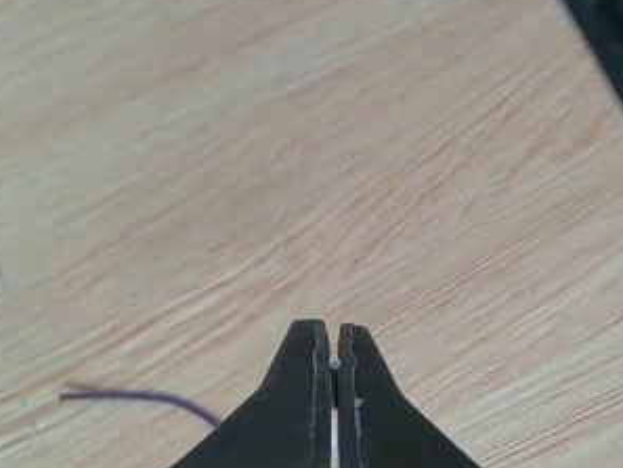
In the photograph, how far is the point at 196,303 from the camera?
260 millimetres

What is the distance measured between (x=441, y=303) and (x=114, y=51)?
131 millimetres

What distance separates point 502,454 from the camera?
254mm

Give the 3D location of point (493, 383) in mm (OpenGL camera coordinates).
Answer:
(58, -47, -256)

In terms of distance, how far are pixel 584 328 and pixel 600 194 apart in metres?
0.043

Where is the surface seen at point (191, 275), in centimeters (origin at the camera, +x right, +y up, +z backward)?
(-3.7, -1.3, -26.1)

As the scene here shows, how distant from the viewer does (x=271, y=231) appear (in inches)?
10.29

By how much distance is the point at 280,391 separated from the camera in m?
0.107

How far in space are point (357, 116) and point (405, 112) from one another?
0.016 meters

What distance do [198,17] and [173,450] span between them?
5.38 inches

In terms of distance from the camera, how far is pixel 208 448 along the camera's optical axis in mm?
89

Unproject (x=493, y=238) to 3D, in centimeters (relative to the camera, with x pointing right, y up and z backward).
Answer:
(5.8, -0.1, -26.0)

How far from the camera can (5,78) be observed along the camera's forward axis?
0.267 metres

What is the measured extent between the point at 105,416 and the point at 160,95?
4.02 inches

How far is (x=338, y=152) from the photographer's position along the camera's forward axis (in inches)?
10.35

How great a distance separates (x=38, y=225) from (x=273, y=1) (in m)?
0.103

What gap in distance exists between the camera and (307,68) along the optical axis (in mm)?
265

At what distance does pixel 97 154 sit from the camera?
265 millimetres
